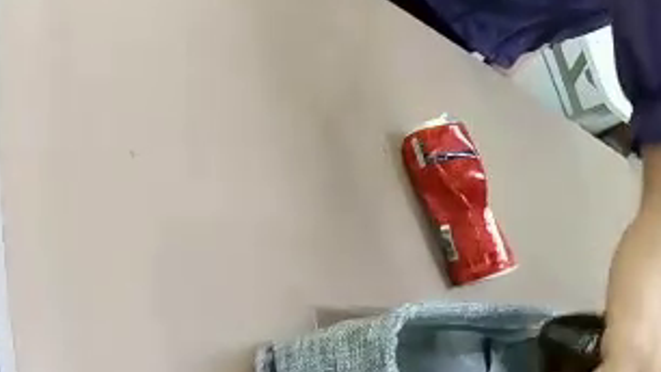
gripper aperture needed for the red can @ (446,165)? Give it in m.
About 0.051 m, judging by the image.
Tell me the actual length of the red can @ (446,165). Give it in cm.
Somewhere around 12.5 cm.
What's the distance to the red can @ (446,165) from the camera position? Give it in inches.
Depth: 22.9 in.
